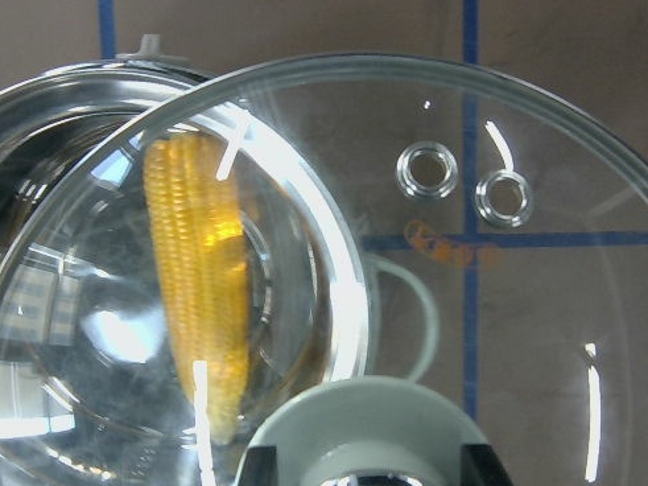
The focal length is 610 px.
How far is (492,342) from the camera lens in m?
0.44

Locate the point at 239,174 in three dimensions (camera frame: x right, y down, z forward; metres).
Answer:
(-0.036, -0.029, 0.263)

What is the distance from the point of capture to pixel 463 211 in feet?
1.39

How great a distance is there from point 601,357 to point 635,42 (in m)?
0.22

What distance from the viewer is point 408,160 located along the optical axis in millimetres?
399

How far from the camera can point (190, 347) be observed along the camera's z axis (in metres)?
0.29

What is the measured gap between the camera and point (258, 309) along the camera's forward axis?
0.30 m

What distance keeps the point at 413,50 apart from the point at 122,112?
7.84 inches

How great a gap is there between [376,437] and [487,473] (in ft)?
0.09

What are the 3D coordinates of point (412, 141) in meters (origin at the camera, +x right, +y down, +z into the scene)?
(0.057, -0.065, 0.392)

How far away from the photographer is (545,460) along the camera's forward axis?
1.427 ft

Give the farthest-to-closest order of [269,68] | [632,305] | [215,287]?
1. [632,305]
2. [215,287]
3. [269,68]

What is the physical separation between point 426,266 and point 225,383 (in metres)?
0.19

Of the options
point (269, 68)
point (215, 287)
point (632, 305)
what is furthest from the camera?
point (632, 305)

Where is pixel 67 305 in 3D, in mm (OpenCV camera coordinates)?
(-101, 25, 242)

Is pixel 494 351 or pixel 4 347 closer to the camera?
pixel 4 347

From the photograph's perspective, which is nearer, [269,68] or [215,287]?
[269,68]

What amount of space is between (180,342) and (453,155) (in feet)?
0.72

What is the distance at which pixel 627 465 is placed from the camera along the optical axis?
1.286 feet

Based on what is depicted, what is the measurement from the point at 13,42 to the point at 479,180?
0.33 m

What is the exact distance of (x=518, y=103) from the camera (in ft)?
0.66

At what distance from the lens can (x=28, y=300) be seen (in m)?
0.21
